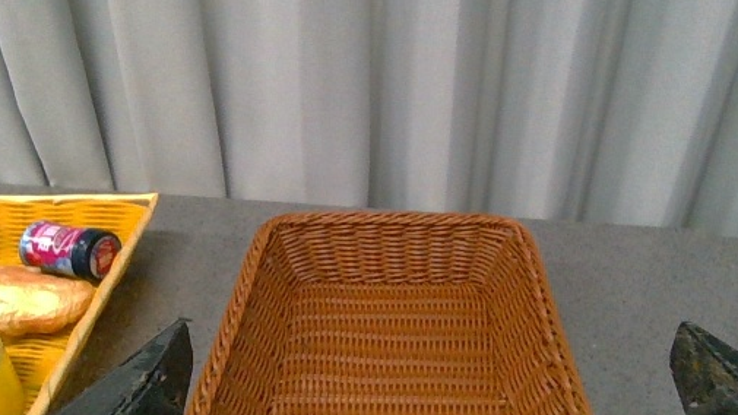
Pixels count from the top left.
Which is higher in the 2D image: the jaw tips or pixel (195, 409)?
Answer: the jaw tips
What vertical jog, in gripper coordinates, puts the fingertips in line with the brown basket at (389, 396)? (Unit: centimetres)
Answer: down by 26.7 cm
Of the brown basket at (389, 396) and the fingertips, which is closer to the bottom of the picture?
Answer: the brown basket at (389, 396)
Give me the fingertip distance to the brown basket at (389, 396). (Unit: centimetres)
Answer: 35.0 cm
